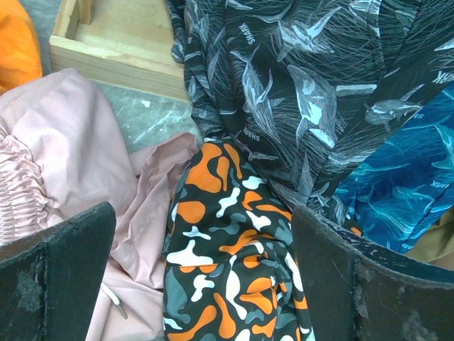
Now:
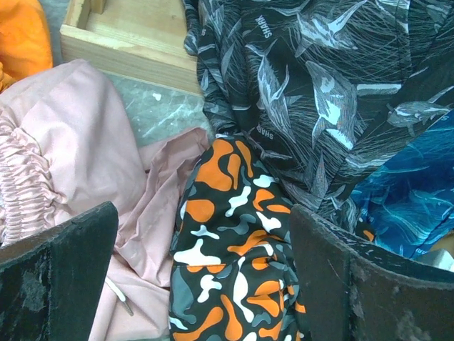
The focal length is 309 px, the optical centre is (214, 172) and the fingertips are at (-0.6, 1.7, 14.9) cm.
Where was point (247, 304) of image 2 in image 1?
[240, 301]
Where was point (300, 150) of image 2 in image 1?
[285, 150]
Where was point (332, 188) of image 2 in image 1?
[317, 185]
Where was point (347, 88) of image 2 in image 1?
[327, 89]
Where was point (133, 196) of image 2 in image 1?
[124, 200]
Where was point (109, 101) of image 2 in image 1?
[99, 108]
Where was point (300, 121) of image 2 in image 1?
[284, 123]
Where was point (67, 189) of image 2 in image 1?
[59, 194]
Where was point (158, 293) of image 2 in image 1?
[152, 295]
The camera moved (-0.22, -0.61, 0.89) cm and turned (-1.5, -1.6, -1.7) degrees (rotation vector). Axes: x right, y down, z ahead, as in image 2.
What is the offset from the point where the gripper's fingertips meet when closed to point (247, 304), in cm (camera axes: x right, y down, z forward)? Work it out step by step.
Match in image 1: (240, 301)
Lens distortion: small
Corrected for the turn = (240, 301) rotated by (1.5, 1.6, 1.7) degrees = (245, 293)
Disparity in y = 293 - 304 = -11 px
Pixels from centre = 293 - 172 = 121 px
Depth = (focal length · move down - pixels from centre · move ahead) / disparity = (309 · (-0.61) - 121 · 0.89) / (-11) = (-188.49 - 107.69) / (-11) = -296.18 / (-11) = 26.9 cm
Right of the camera = (x - centre x) · depth / focal length = (247 - 214) · 26.9 / 309 = 2.9 cm
Down from the camera = (y - centre y) · depth / focal length = (304 - 172) · 26.9 / 309 = 11.5 cm
Offset = (right, down, depth) - fingertips = (2.9, 11.5, 26.9) - (-0.6, 1.7, 14.9) = (3.5, 9.8, 12.0) cm
Between the fingers? no
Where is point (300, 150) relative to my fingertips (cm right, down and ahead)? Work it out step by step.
Match in image 1: (285, 150)
Lens distortion: small
Corrected for the turn = (285, 150) rotated by (1.5, 1.6, 1.7) degrees = (295, 144)
Disparity in y = 144 - 150 = -6 px, too small to triangulate
Depth ≈ 29.7 cm
Right of the camera = (x - centre x) · depth / focal length = (300 - 214) · 29.7 / 309 = 8.3 cm
Down from the camera = (y - centre y) · depth / focal length = (150 - 172) · 29.7 / 309 = -2.1 cm
Offset = (right, down, depth) - fingertips = (8.3, -2.1, 29.7) - (-0.6, 1.7, 14.9) = (8.9, -3.8, 14.8) cm
Between the fingers? no
